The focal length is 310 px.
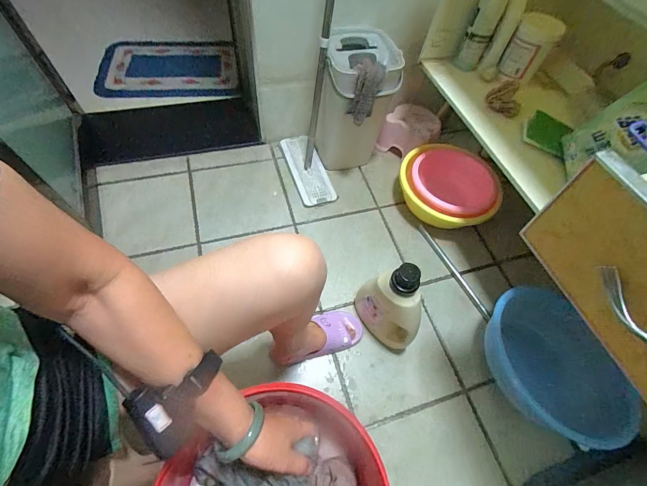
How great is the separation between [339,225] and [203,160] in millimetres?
544

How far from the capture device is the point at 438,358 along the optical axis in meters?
0.836

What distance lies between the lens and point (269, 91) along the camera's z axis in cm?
107.8

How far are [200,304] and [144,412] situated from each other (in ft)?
0.392

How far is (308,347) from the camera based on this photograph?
742 mm

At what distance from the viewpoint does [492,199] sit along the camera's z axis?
95.1 cm

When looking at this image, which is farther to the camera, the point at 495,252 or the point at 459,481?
the point at 495,252

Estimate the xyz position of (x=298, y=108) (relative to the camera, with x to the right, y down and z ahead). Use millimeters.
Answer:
(-93, -496, 1125)

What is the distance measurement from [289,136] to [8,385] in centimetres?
108.4

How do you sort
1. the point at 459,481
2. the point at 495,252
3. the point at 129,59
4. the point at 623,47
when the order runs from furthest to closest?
the point at 129,59 > the point at 495,252 > the point at 623,47 > the point at 459,481

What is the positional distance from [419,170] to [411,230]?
8.31 inches

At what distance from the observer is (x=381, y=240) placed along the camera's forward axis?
1.013 meters

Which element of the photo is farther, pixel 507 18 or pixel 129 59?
pixel 129 59

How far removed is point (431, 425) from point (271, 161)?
3.137 feet

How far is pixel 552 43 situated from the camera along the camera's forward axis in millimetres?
783

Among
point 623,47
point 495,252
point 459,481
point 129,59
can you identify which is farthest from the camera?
point 129,59

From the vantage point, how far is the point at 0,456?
25.6 centimetres

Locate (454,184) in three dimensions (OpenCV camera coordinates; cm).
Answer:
(44.5, -20.0, 104.1)

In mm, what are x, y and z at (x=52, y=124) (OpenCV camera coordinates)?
(-851, -371, 960)

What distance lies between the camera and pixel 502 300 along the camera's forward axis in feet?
2.698

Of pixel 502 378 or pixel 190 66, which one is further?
pixel 190 66

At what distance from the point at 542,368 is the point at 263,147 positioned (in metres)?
1.087

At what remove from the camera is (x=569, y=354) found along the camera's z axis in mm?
713
